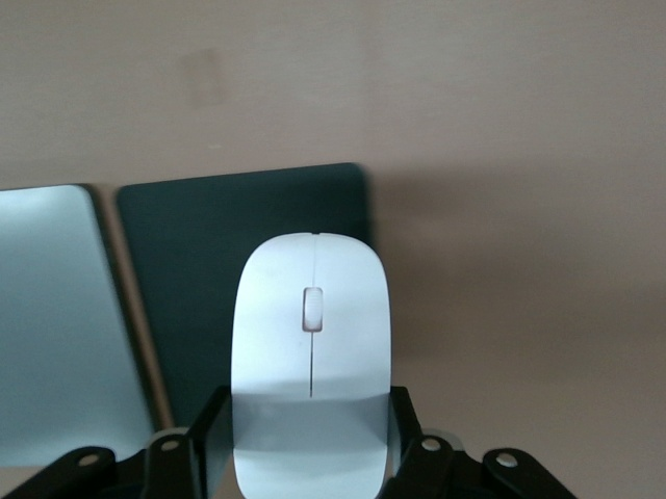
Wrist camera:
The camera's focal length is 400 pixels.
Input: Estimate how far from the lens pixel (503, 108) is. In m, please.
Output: It's roughly 0.222 meters from the lens.
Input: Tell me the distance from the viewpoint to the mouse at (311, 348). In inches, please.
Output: I'd say 5.5 inches.
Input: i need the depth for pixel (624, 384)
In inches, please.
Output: About 10.4 inches.
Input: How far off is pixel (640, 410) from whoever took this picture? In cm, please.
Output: Depth: 27.0 centimeters.
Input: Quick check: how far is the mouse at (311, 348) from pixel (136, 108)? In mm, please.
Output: Roughly 189 millimeters in a straight line.
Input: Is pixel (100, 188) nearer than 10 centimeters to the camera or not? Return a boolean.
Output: False
